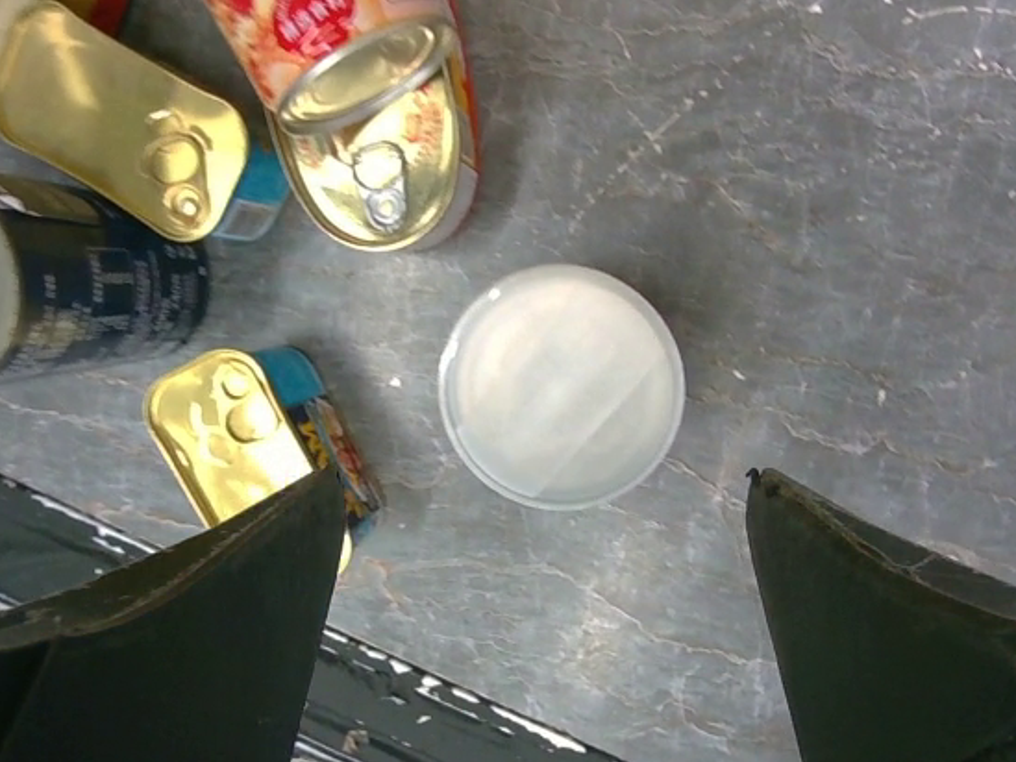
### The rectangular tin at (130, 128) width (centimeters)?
5.2 centimeters

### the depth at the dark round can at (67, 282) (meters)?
0.239 meters

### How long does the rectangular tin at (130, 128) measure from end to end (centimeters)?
10.0 centimeters

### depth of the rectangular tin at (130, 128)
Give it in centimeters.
26.6 centimeters

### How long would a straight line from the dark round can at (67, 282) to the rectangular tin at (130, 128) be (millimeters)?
68 millimeters

